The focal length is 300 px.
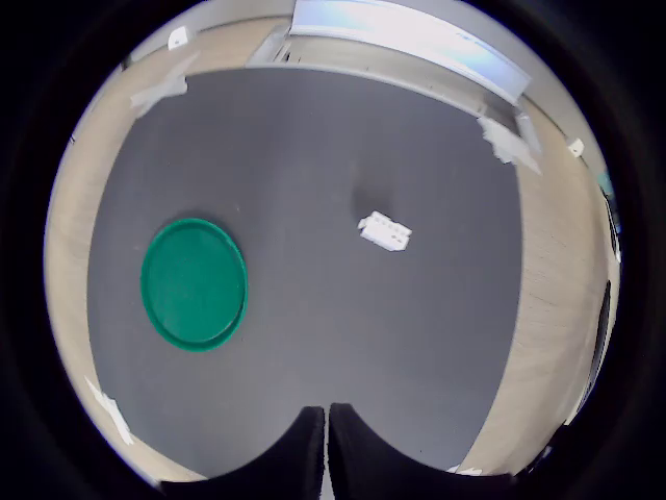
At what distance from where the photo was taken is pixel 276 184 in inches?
7.25

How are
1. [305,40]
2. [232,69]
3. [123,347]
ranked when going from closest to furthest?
[123,347] → [232,69] → [305,40]

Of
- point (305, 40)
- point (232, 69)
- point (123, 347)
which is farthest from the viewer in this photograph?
point (305, 40)

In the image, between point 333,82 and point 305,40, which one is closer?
point 333,82

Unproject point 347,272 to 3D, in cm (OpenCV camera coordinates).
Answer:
(0.7, 0.9, 18.3)

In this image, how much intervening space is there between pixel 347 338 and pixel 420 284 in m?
0.059

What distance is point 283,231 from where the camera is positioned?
18.1 centimetres

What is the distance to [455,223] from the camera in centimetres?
19.7

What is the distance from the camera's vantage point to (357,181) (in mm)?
191

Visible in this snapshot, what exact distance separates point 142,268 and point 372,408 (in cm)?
18.9

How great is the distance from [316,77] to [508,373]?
1.009ft

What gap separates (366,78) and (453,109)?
0.084 m

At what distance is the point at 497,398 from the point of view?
0.186 m

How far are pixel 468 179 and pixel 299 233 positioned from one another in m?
0.139

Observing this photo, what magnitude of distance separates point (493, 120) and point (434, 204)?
171 millimetres

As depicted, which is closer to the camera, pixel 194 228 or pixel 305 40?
pixel 194 228

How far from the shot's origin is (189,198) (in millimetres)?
176

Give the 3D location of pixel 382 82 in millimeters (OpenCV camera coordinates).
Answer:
(41, -154, 208)

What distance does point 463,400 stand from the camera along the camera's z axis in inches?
7.17

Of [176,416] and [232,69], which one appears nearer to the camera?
[176,416]

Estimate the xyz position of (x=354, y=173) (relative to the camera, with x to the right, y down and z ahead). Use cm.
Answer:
(1.2, -5.7, 19.2)

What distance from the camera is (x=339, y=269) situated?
182 millimetres

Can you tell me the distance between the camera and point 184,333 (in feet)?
0.534
